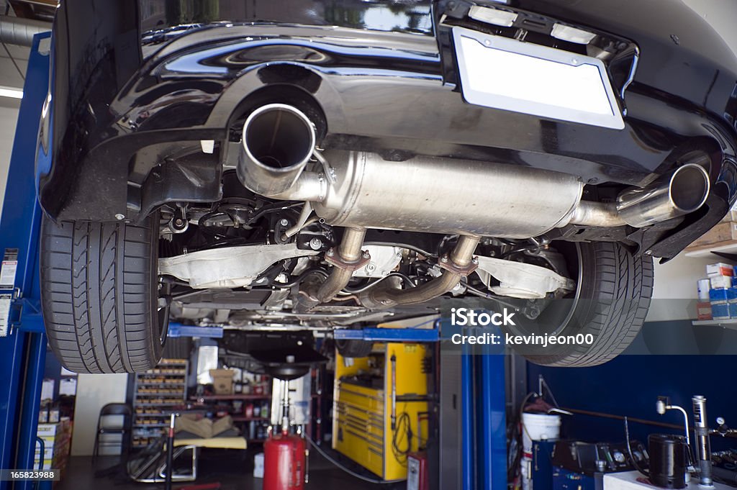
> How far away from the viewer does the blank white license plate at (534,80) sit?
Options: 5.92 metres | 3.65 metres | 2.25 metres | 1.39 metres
1.39 metres
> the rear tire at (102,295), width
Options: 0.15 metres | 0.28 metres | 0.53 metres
0.28 metres
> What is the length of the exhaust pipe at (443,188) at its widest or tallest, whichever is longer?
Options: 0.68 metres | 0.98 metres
0.98 metres
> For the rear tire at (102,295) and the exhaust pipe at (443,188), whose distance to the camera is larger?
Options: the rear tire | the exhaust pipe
the rear tire
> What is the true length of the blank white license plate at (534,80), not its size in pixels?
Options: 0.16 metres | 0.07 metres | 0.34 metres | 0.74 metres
0.34 metres
